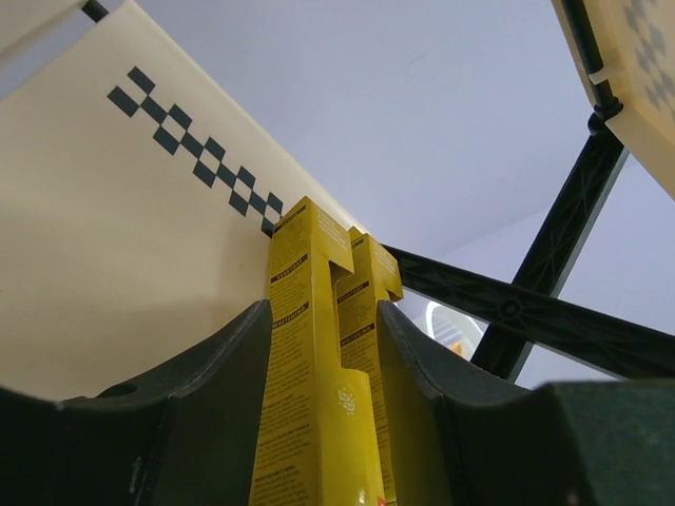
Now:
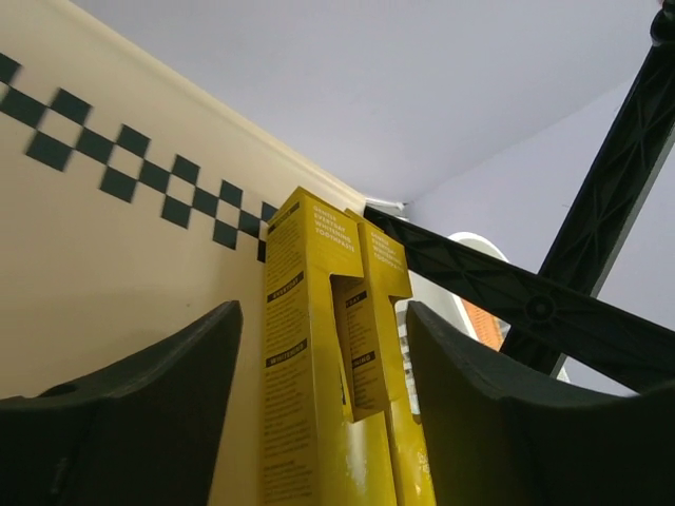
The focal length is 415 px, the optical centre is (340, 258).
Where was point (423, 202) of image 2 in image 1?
hidden
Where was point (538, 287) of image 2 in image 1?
[508, 293]
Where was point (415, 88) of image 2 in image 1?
[411, 169]
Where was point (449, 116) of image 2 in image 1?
[439, 199]
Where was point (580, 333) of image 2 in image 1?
[541, 325]
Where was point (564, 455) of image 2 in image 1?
on the gripper
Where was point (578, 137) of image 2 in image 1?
hidden
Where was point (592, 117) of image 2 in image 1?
hidden
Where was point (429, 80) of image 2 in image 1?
[424, 165]
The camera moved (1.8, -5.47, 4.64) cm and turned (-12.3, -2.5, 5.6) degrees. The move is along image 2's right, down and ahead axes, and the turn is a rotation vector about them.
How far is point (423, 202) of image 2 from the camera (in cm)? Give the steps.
Match in image 1: hidden, so can't triangulate
Depth by eye ≈ 93.5 cm
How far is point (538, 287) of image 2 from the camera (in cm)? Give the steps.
Match in image 1: (508, 293)
Lens distortion: small
Without the rotation = (508, 293) rotated by (12.3, 2.5, -5.6) degrees = (529, 185)
Parallax in y = 185 − 287 = -102 px
Pixels from centre = 185 − 258 = -73 px
Depth = (focal length × move down − pixels from centre × move ahead) / parallax = (415 × (-5.47) − (-73) × 4.64) / (-102) = (-2270.05 − (-338.72)) / (-102) = -1931.33 / (-102) = 18.9 cm
